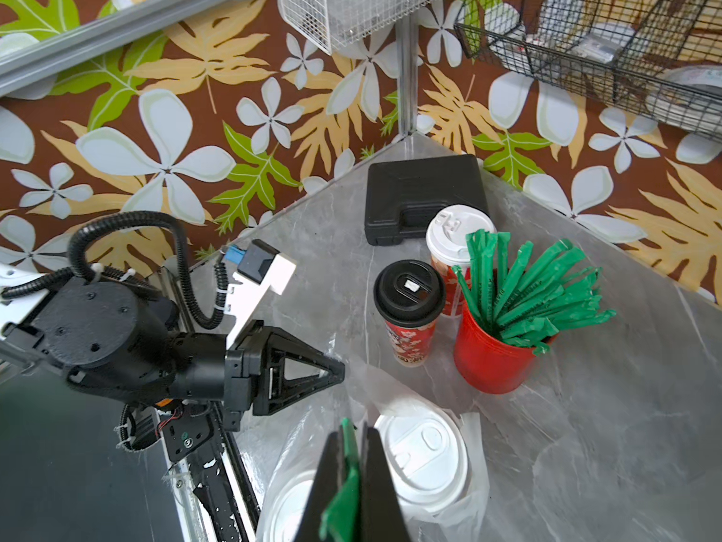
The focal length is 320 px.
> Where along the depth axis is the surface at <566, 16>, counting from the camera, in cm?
49.0cm
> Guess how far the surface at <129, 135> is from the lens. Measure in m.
0.527m
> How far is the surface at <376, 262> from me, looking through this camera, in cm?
64.8cm
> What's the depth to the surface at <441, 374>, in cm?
51.2cm
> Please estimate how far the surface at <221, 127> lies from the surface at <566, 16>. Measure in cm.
60.1cm
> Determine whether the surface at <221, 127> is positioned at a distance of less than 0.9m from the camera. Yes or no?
yes
